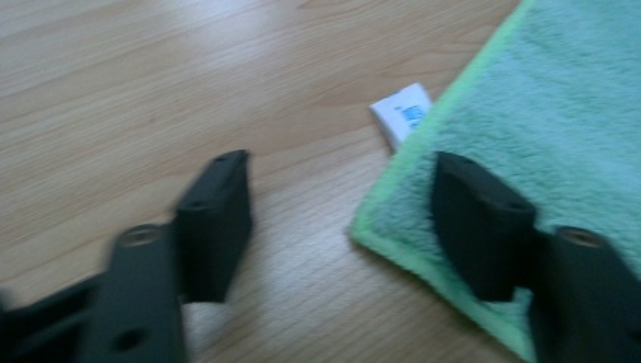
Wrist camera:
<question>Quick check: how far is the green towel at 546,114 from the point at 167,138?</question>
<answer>Approx. 145 millimetres</answer>
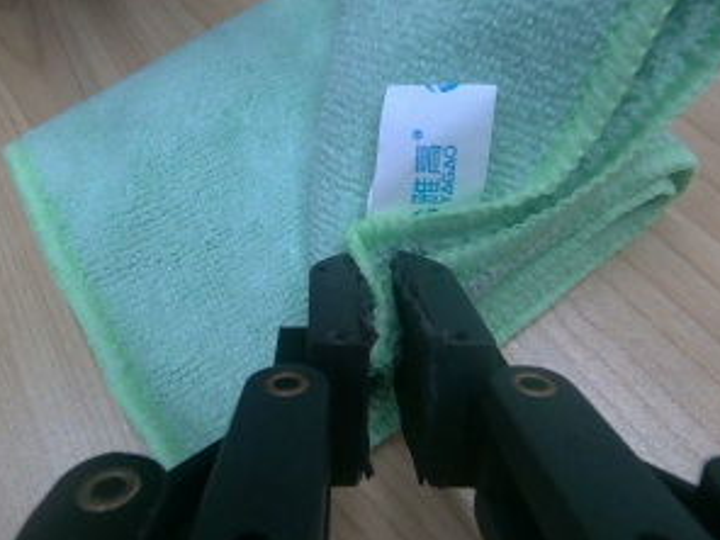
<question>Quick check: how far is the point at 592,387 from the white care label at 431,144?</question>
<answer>Approx. 59 millimetres</answer>
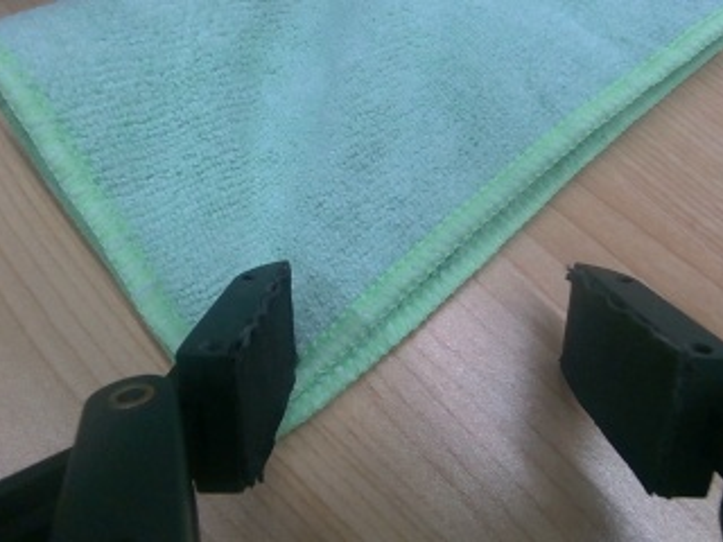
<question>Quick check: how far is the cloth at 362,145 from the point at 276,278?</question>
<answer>Approx. 51 millimetres</answer>
